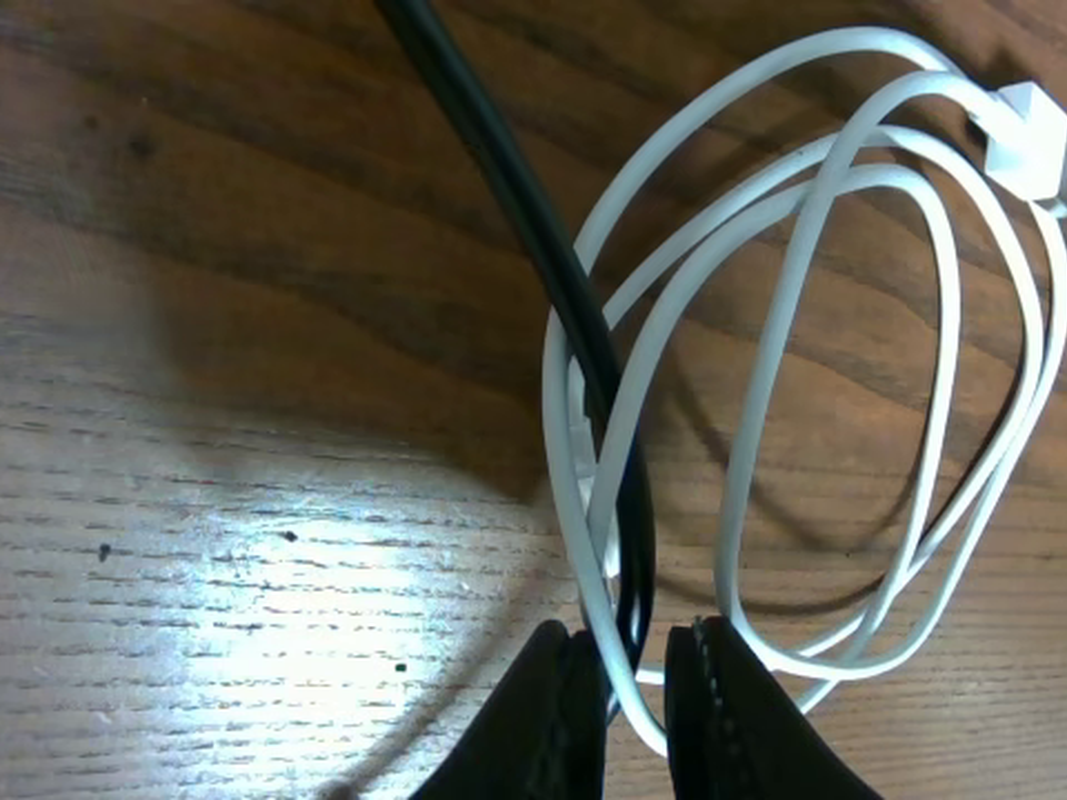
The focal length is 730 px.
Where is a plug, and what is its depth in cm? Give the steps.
Position in the image: (1039, 158)
Edges: (1031, 201), (1047, 94)
Size in the image = √((1047 − 1031)² + (201 − 94)²) = 108 px
Actual size ≈ 1.6 cm
Depth = focal length × actual size ÷ size in the image = 730 × 1.6 ÷ 108 = 10.8 cm
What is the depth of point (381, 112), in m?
0.084
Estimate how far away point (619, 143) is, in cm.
9.6
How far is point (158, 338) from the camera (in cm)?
8.5
